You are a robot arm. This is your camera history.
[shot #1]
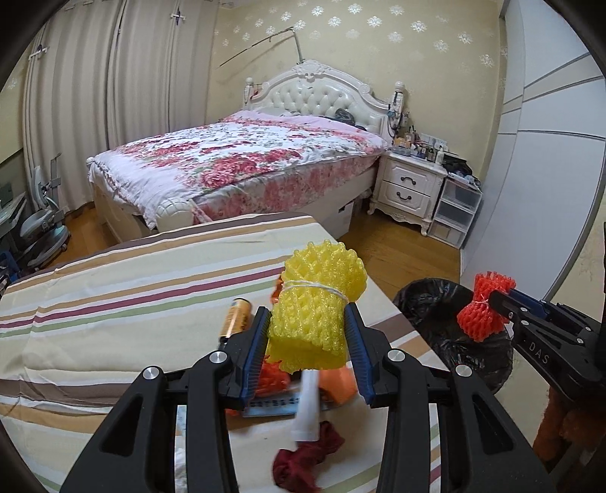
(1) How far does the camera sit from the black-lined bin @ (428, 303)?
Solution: 41.1cm.
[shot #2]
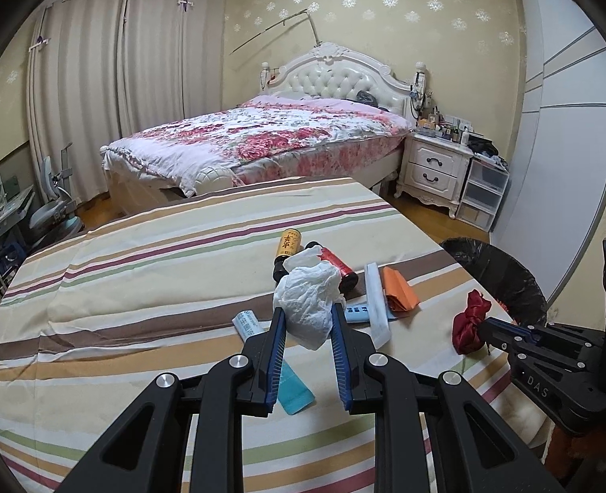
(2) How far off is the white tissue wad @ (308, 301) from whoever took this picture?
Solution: 11.2cm.
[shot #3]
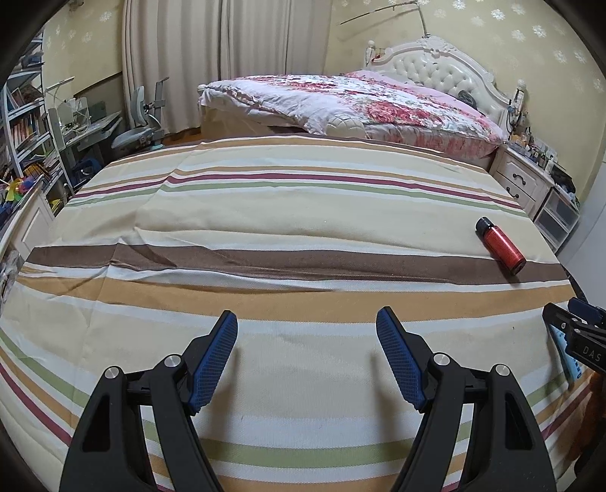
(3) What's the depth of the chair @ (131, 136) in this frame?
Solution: 134.8cm.
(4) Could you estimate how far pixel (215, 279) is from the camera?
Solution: 15.2cm.
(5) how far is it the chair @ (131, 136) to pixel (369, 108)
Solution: 192.1cm.
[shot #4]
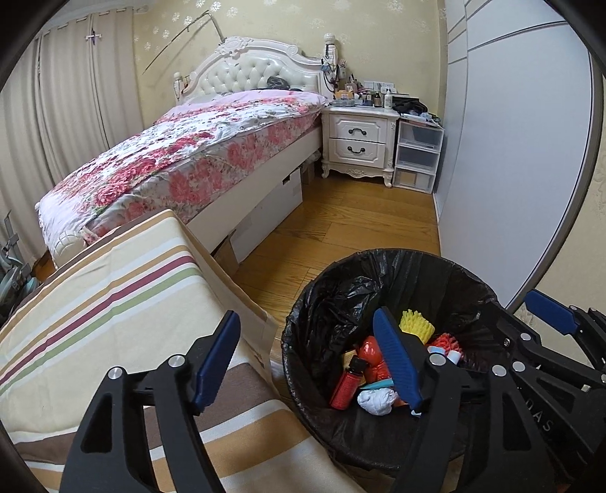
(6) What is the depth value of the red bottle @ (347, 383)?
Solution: 23.6cm.
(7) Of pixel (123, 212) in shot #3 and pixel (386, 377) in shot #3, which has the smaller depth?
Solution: Pixel (386, 377) in shot #3.
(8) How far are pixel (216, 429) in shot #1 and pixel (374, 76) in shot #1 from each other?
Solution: 241.5cm.
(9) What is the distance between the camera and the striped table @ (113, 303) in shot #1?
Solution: 22.6cm.
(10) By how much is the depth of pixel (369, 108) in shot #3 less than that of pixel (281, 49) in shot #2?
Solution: 163.5cm.
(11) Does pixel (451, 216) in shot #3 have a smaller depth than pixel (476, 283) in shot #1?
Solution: No.
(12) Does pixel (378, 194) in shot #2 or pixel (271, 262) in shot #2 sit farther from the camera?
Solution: Pixel (378, 194) in shot #2.
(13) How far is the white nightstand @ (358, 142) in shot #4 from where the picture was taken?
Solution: 144.7cm.
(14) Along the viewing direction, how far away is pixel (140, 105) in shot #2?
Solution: 187.4cm.
